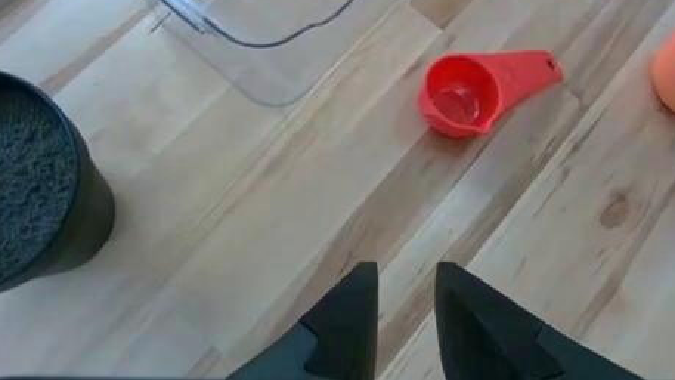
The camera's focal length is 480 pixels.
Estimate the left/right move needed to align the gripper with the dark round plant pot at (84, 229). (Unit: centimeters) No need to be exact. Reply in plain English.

To line the gripper up with the dark round plant pot, it needs to move 18 cm left.

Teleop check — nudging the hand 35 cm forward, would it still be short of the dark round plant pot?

Nope.

